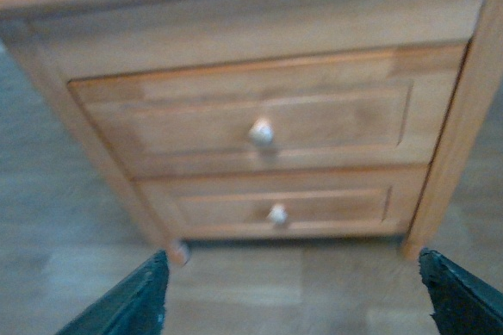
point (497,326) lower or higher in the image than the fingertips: lower
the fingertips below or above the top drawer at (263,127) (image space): below
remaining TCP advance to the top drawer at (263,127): 26 cm
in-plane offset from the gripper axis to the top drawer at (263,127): left: 1 cm and down: 6 cm
